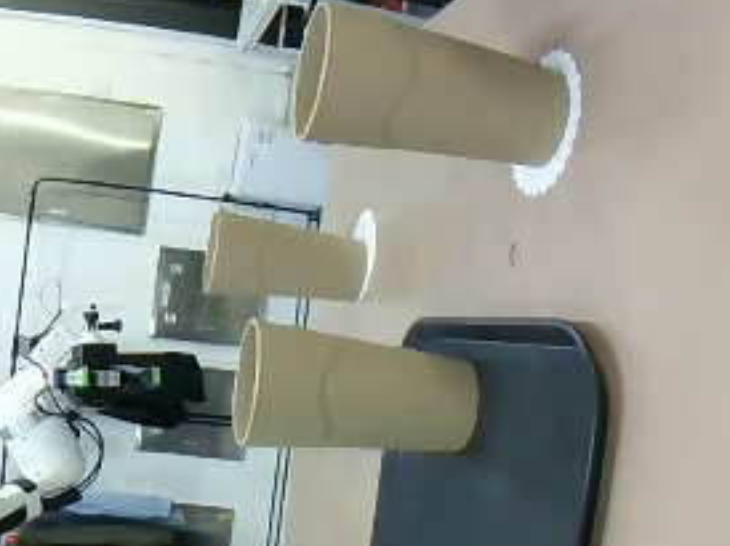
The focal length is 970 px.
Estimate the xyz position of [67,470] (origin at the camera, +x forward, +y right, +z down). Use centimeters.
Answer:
(127.4, -41.1, 26.6)

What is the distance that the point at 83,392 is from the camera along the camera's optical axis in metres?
1.24

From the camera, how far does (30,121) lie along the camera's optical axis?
4121 mm

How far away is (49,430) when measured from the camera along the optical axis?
1.26 meters

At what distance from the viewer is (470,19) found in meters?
0.79

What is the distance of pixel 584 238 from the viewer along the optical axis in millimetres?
551

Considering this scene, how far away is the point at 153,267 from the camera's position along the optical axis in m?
4.23

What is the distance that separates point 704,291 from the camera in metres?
0.43

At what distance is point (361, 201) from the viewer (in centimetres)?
105.2

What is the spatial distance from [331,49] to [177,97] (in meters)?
3.94

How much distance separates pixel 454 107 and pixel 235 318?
3.81 meters

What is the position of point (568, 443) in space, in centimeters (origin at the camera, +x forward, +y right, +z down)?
(51.8, 11.3, 9.1)

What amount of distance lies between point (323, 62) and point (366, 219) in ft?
1.46

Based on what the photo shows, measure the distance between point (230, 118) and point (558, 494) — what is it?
401.2cm

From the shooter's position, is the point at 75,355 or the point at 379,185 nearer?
the point at 379,185

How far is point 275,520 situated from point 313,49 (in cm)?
393.2

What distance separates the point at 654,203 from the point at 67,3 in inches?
166.43

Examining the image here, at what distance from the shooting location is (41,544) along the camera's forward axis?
380.6 centimetres

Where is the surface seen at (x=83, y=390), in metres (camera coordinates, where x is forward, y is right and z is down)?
(1.240, -0.372, 0.150)

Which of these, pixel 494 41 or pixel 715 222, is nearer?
pixel 715 222

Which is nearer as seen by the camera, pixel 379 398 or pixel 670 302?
pixel 670 302

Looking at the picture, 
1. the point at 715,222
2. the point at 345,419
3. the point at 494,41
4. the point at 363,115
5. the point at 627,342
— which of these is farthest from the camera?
the point at 494,41

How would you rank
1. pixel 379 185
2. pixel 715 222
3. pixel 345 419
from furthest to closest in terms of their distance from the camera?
pixel 379 185
pixel 345 419
pixel 715 222
